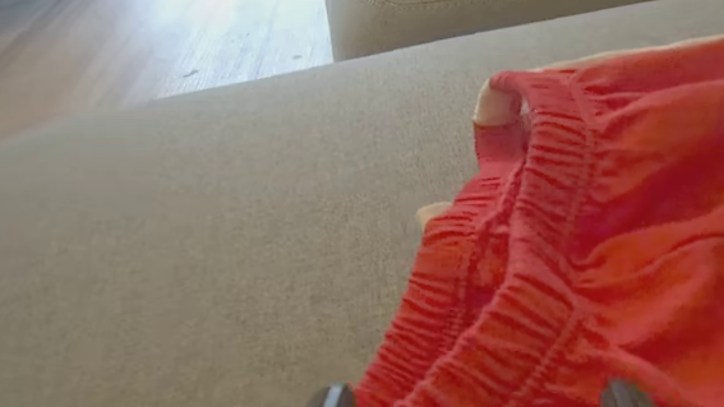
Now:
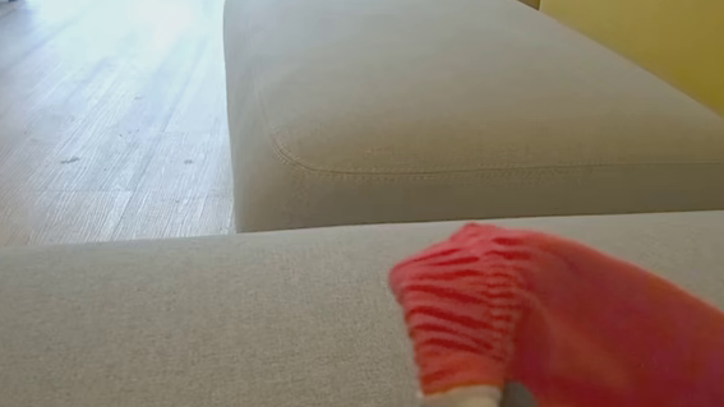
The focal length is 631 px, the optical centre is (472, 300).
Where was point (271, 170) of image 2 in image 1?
[361, 14]
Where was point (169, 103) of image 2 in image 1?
[272, 2]
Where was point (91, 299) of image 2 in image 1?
[183, 127]
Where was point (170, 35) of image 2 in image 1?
out of view
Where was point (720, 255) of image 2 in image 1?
out of view
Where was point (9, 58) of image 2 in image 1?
out of view
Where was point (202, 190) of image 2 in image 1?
hidden
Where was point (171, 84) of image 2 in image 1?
out of view
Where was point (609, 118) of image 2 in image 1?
out of view
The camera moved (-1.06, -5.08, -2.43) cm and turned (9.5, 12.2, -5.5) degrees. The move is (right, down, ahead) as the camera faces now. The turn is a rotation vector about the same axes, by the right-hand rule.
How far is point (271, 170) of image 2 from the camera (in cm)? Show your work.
In image 1: (361, 14)
Lens distortion: small
Corrected for the turn = (361, 14) rotated by (-9.5, -12.2, 5.5) degrees = (250, 105)
Parallax in y = 105 − 170 = -65 px
Pixels from centre = 105 − 300 = -195 px
Depth = (focal length × move down − pixels from centre × move ahead) ÷ parallax = (631 × (-5.08) − (-195) × (-2.43)) ÷ (-65) = (-3205.48 − 473.85) ÷ (-65) = -3679.33 ÷ (-65) = 56.6 cm
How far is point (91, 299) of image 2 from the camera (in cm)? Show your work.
In image 1: (183, 127)
Lens distortion: small
Corrected for the turn = (183, 127) rotated by (-9.5, -12.2, 5.5) degrees = (31, 185)
Parallax in y = 185 − 299 = -114 px
Pixels from centre = 185 − 300 = -115 px
Depth = (focal length × move down − pixels from centre × move ahead) ÷ parallax = (631 × (-5.08) − (-115) × (-2.43)) ÷ (-114) = (-3205.48 − 279.45) ÷ (-114) = -3484.93 ÷ (-114) = 30.6 cm
